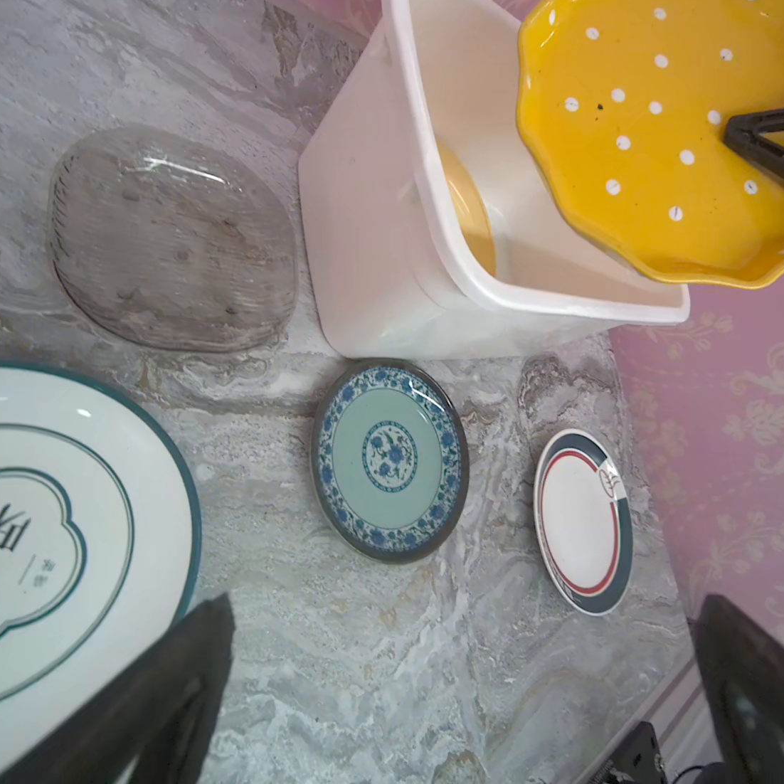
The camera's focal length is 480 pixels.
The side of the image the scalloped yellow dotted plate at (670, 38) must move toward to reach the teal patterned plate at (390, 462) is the left.
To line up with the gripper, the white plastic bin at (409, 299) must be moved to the right in this image.
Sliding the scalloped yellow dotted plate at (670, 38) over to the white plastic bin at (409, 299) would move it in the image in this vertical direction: down.
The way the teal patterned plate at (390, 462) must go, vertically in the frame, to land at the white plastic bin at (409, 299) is up.
